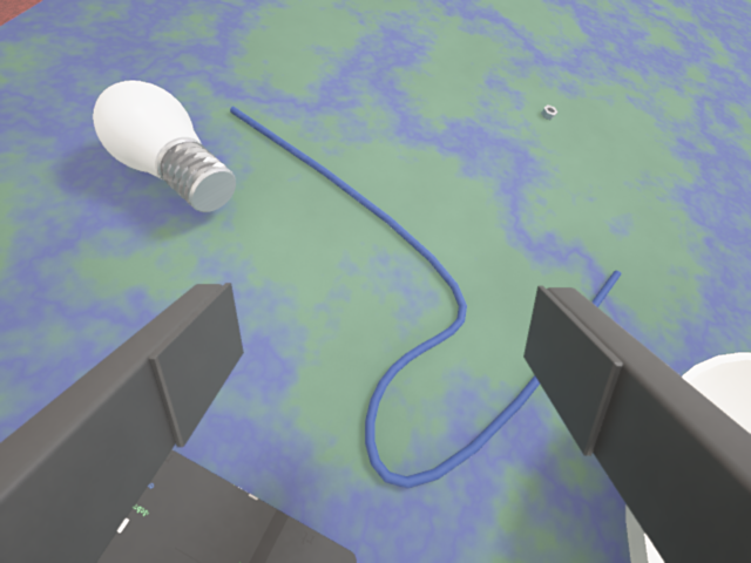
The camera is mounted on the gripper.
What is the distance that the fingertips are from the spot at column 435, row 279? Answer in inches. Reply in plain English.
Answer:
The distance separating the spot at column 435, row 279 from the fingertips is 3.9 in.
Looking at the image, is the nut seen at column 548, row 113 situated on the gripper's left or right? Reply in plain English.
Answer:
Measured against the claw, the nut seen at column 548, row 113 lies right.
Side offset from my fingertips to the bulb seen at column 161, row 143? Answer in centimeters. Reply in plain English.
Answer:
The lateral offset of the bulb seen at column 161, row 143 from the gripper fingertips is 10.3 cm left.
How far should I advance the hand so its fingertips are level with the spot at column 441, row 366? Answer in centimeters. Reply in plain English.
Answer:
The forward offset of the spot at column 441, row 366 from the gripper's fingertips along the gripper's pointing direction is 5.5 cm.
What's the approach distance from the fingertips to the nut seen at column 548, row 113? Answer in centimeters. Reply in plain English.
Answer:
To be level with the nut seen at column 548, row 113, the gripper must still advance 21.7 cm.
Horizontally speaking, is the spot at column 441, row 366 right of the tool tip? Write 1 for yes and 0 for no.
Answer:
1
